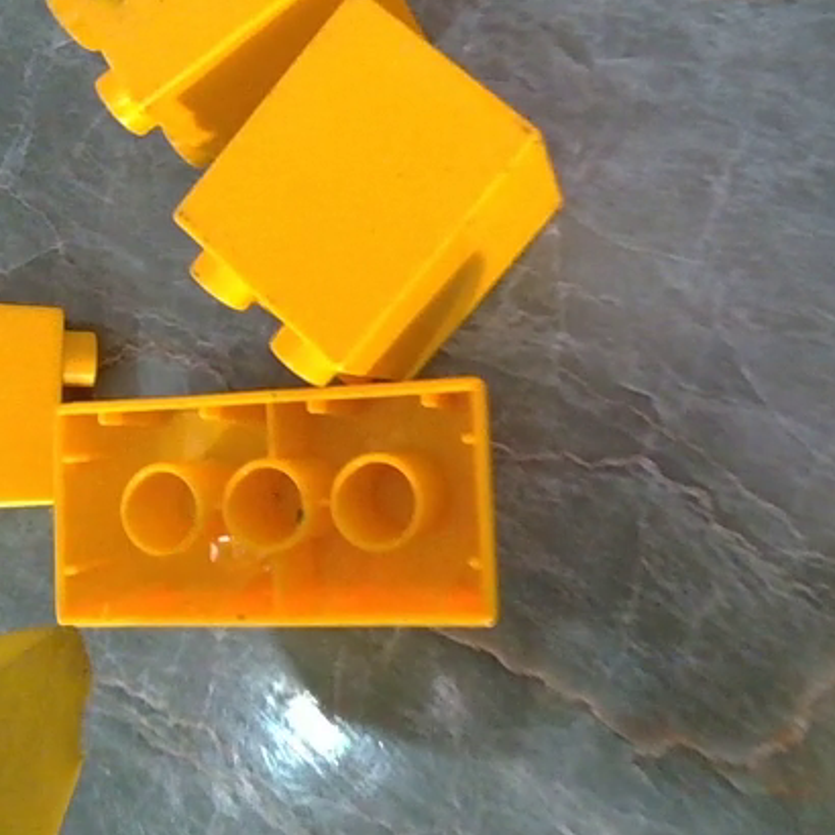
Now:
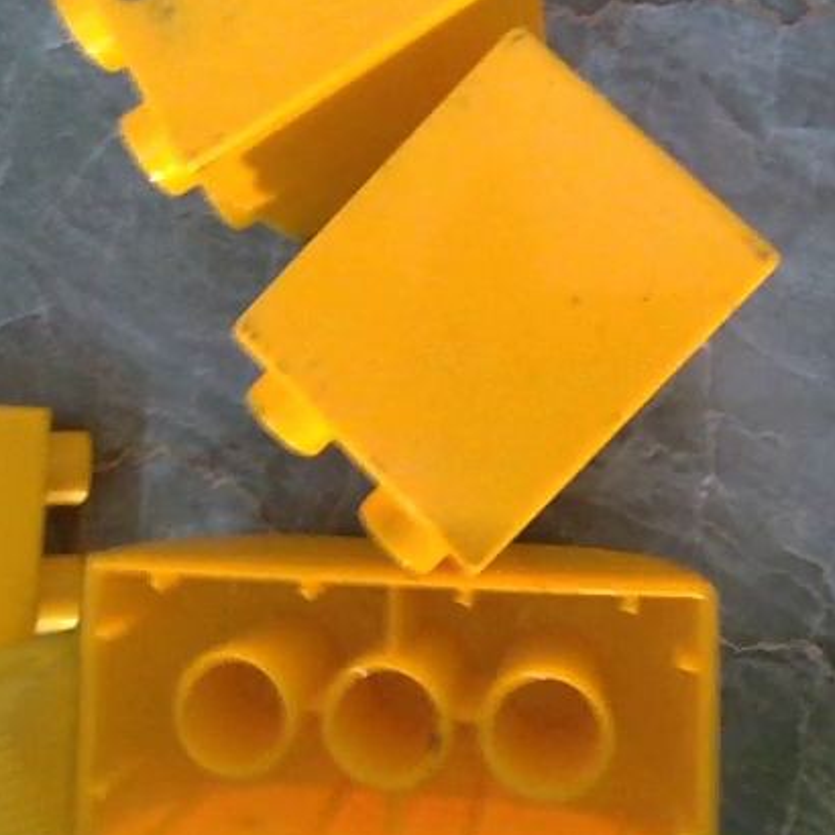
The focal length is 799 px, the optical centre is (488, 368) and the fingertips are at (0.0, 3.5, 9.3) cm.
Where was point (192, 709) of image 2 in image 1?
[132, 510]
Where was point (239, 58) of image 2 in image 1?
[170, 28]
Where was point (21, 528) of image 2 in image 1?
[45, 396]
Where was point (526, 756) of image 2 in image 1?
[371, 527]
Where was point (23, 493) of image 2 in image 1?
[45, 374]
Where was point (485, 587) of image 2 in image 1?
[330, 397]
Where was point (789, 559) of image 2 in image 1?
[625, 392]
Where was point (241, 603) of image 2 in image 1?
[167, 432]
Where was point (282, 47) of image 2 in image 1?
[198, 18]
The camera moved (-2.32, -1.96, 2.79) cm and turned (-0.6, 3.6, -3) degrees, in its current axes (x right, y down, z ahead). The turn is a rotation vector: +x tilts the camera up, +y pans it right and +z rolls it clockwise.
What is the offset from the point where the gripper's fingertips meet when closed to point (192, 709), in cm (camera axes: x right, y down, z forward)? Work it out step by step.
Match in image 1: (132, 510)
Lens distortion: small
Corrected for the turn = (132, 510) rotated by (0.6, -3.6, 3) degrees = (64, 485)
Shift in y = 485 - 709 = -224 px
Pixels from centre = 485 - 368 = 117 px
Depth = (focal length * move down - pixels from centre * move ahead) / shift = (799 * (-1.96) - 117 * 2.79) / (-224) = (-1566.04 - 326.43) / (-224) = -1892.47 / (-224) = 8.4 cm
Right of the camera = (x - centre x) * depth / focal length = (192 - 488) * 8.4 / 799 = -3.1 cm
Down from the camera = (y - centre y) * depth / focal length = (709 - 368) * 8.4 / 799 = 3.6 cm
Offset = (right, down, depth) - fingertips = (-3.1, 3.6, 8.4) - (0.0, 3.5, 9.3) = (-3.1, 0.1, -0.9) cm
Between the fingers? maybe
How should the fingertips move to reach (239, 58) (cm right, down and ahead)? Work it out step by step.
Match in image 1: (170, 28)
Lens distortion: small
Corrected for the turn = (170, 28) rotated by (0.6, -3.6, 3) degrees = (128, -9)
Shift in x = 128 - 239 = -111 px
Pixels from centre = 128 - 488 = -360 px
Depth = (focal length * move right - pixels from centre * move ahead) / shift = (799 * (-2.32) - (-360) * 2.79) / (-111) = (-1853.68 - (-1004.4)) / (-111) = -849.28 / (-111) = 7.7 cm
Right of the camera = (x - centre x) * depth / focal length = (239 - 488) * 7.7 / 799 = -2.4 cm
Down from the camera = (y - centre y) * depth / focal length = (58 - 368) * 7.7 / 799 = -3.0 cm
Offset = (right, down, depth) - fingertips = (-2.4, -3.0, 7.7) - (0.0, 3.5, 9.3) = (-2.4, -6.5, -1.6) cm
Between the fingers? no
